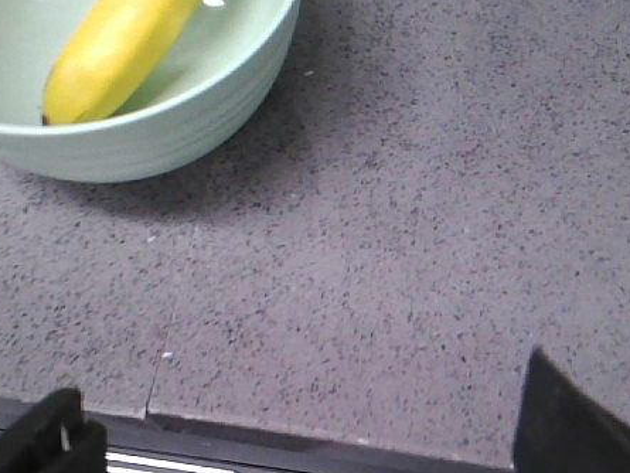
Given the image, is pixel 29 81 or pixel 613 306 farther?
pixel 29 81

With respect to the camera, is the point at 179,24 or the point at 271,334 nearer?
the point at 271,334

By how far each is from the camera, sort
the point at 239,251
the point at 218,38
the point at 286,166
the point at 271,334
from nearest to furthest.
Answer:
the point at 271,334 → the point at 239,251 → the point at 286,166 → the point at 218,38

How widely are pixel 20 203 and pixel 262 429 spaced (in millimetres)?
174

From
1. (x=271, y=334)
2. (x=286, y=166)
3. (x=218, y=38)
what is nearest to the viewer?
(x=271, y=334)

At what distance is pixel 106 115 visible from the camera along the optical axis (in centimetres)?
33.9

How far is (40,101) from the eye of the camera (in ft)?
1.21

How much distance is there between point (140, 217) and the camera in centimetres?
35.1

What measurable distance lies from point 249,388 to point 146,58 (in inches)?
6.51

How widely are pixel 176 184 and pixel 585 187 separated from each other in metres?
0.21

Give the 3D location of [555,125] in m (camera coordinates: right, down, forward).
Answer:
(0.126, -0.058, 0.371)

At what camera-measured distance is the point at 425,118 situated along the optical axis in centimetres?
37.6

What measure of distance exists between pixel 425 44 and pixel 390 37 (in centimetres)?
2.1

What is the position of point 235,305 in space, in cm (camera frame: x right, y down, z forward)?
(-3.7, 3.2, 32.7)

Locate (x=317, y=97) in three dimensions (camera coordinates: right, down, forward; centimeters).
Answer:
(0.1, -7.7, 38.5)

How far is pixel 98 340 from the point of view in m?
0.32

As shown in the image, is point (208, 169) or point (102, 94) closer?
point (102, 94)

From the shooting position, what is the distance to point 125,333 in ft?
1.05

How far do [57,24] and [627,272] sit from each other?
1.060ft

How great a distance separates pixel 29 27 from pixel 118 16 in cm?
7.6

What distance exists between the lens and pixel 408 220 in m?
0.35

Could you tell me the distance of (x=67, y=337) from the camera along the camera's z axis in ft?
1.05

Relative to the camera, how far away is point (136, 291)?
0.33m
